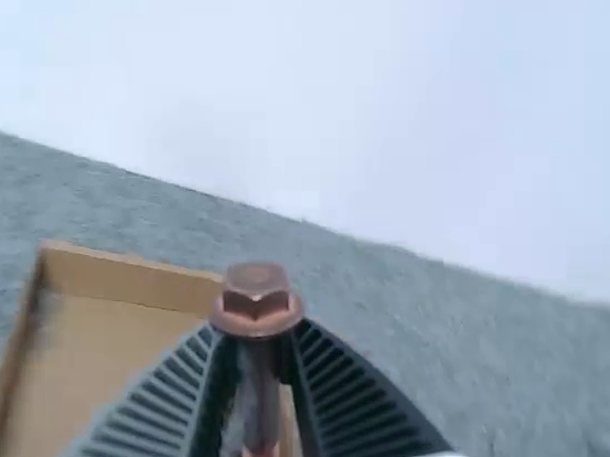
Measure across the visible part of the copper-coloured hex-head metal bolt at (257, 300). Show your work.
True size ≈ 1.8 cm
Opposite edges: (257, 263), (257, 338)
Size in pixels = 338 - 263 = 75 px
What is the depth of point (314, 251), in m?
0.473
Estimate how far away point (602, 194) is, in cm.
51.3
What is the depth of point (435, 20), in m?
0.364
